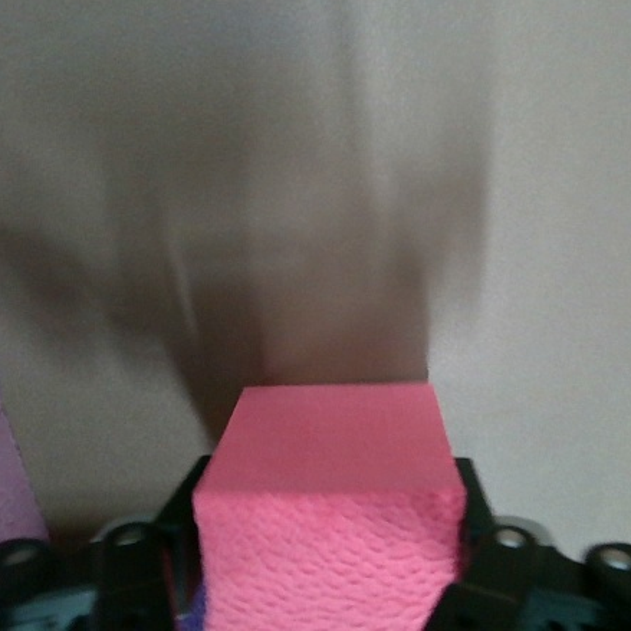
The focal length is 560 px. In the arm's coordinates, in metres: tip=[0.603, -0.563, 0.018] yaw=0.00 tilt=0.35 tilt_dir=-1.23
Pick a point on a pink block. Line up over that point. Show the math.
Pink block: at (328, 498)
Going straight down, the gripper lands at: (329, 449)
Error right in the picture ≈ -0.002 m
Error up in the picture ≈ 0.035 m (as if seen from straight overhead; perspective puts the point's pixel below the landing spot)
Picture right, in the arm's axes = (cos(yaw), sin(yaw)) = (cos(0.00), sin(0.00)) = (1.000, 0.000)
Picture up, in the arm's axes = (-sin(yaw), cos(yaw)) = (0.000, 1.000)
Move = error right · picture right + error up · picture up = -0.002 · (1.000, 0.000) + 0.035 · (0.000, 1.000) = (-0.002, 0.035) m
Goal = tip + move = (0.603, -0.563) + (-0.002, 0.035) = (0.601, -0.528) m
Distance to move = √((-0.002)² + 0.035²) = 0.035 m
Lined up before the move (within 0.02 m)? 0.035 ≥ 0.02, so no
